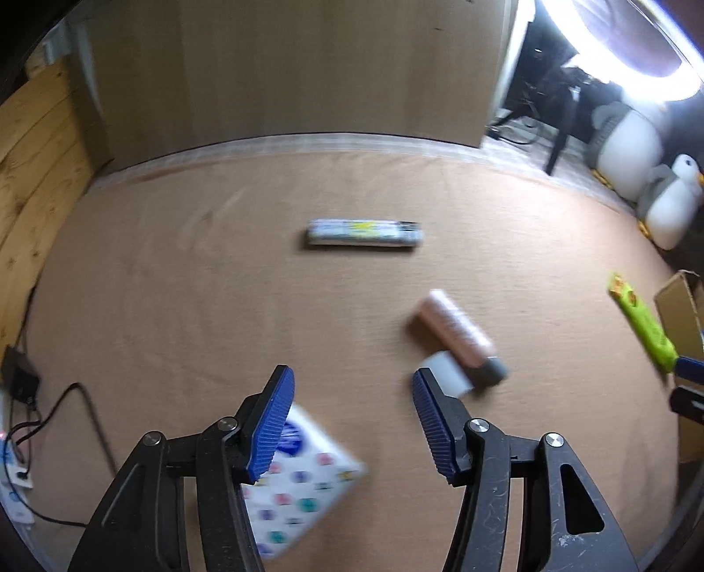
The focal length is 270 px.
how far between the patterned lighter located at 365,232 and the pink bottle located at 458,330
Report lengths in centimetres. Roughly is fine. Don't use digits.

ten centimetres

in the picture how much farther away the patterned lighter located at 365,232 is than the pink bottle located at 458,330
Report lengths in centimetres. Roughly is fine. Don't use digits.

four centimetres

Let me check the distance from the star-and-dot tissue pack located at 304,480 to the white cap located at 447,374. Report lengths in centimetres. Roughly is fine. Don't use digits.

ten centimetres

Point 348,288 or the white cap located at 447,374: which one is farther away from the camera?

point 348,288

